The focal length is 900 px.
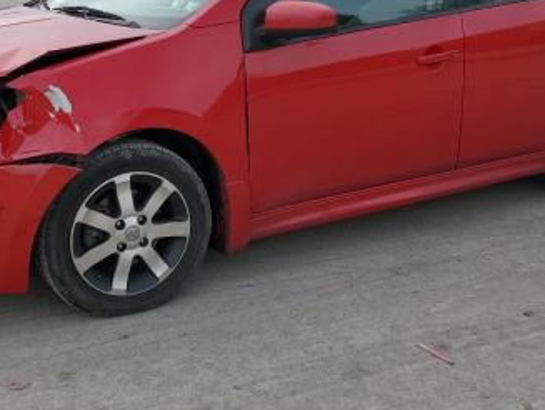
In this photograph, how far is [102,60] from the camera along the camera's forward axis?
344 cm

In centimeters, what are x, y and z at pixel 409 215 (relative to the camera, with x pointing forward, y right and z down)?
(500, 74, 5)

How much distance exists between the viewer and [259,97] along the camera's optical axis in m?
3.78

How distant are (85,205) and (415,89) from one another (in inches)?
67.1

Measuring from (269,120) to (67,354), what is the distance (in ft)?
4.15

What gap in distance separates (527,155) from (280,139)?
1713mm

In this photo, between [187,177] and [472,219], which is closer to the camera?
[187,177]

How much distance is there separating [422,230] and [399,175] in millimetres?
519

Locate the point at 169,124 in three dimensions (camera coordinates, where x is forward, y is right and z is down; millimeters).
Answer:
(3546, -408, -319)

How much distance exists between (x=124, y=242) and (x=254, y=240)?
0.93 m

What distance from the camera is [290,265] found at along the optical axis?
4.27 m

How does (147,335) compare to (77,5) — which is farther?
(77,5)

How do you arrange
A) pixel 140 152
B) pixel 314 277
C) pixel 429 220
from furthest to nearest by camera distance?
pixel 429 220
pixel 314 277
pixel 140 152

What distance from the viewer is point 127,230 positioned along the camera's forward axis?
3554mm

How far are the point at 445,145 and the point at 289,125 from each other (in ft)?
3.21

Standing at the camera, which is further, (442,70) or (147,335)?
(442,70)

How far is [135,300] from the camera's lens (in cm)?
366

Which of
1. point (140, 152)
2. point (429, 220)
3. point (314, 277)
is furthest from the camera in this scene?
point (429, 220)

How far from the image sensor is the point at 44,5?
462cm

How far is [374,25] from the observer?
4.16 meters

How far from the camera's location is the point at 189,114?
3.59 metres

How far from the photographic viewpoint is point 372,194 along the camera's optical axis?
14.1ft

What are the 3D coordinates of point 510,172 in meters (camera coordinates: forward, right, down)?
(4.91, 1.26, -0.18)
